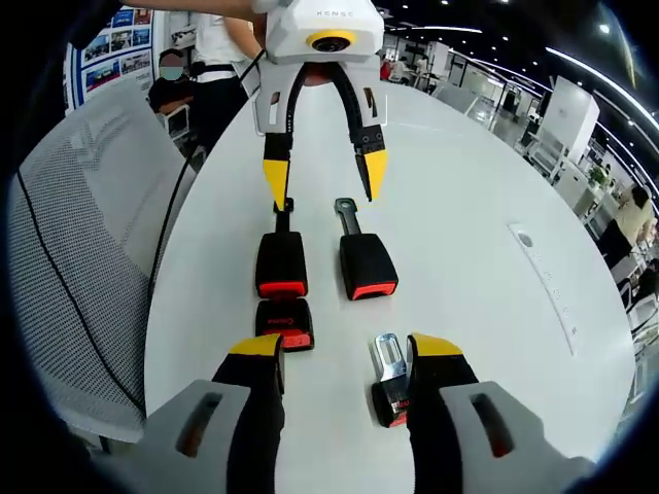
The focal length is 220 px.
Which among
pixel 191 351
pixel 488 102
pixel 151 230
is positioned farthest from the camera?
pixel 488 102

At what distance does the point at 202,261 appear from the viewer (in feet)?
0.773

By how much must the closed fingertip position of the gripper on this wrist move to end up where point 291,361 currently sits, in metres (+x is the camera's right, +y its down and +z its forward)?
(-0.044, 0.046, 0.054)

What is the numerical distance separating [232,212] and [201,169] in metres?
0.173

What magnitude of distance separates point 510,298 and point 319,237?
0.296 m

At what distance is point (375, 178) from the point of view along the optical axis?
7.00 inches

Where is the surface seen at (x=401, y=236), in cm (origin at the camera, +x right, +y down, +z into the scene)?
(9.1, -1.4, 29.2)

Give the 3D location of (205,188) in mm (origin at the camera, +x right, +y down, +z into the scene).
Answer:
(-226, -100, 323)

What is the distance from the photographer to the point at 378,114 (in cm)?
14.9

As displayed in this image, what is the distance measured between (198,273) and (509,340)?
1.331 feet

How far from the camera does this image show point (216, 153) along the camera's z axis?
1.308 ft

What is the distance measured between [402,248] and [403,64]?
15.735 ft

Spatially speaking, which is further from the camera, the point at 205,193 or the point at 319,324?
the point at 205,193

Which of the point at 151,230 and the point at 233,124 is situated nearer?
the point at 151,230

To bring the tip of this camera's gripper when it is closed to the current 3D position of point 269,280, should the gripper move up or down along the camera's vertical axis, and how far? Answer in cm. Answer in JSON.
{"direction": "up", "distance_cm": 2.9}

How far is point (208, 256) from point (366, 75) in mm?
259

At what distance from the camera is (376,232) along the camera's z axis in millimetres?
293

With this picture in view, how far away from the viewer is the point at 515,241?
323 mm

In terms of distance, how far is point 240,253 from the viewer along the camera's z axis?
25.0 cm

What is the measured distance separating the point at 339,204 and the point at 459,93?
1.374 meters

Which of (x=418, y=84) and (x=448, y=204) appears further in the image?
(x=418, y=84)

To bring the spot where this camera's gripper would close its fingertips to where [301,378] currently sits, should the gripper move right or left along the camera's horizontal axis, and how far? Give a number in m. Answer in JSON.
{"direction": "left", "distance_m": 0.035}

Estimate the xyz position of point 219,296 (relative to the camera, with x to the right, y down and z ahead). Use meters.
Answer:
(-0.126, 0.056, 0.211)

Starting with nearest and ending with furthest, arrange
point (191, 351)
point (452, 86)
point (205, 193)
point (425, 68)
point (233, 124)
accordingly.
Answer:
1. point (191, 351)
2. point (205, 193)
3. point (233, 124)
4. point (452, 86)
5. point (425, 68)

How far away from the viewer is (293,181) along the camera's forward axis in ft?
1.137

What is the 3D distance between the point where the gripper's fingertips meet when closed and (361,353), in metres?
0.081

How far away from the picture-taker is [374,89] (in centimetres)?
13.8
